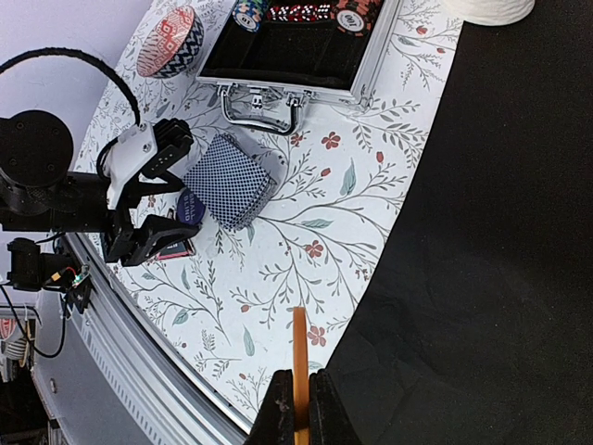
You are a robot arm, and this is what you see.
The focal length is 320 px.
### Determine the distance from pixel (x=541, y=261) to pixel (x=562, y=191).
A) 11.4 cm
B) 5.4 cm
B

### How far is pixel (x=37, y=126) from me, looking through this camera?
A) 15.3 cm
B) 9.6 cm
A

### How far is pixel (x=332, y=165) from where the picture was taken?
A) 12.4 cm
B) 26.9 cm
B

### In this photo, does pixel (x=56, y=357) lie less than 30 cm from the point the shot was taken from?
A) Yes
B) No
B

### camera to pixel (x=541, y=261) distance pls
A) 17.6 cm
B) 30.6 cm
A

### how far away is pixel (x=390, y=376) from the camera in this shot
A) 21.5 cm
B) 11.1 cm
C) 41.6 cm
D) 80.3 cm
A

